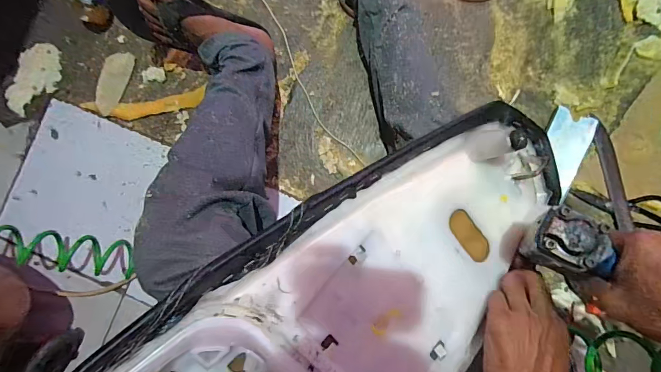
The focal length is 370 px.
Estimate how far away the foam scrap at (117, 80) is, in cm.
73.0
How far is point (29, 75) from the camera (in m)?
0.736
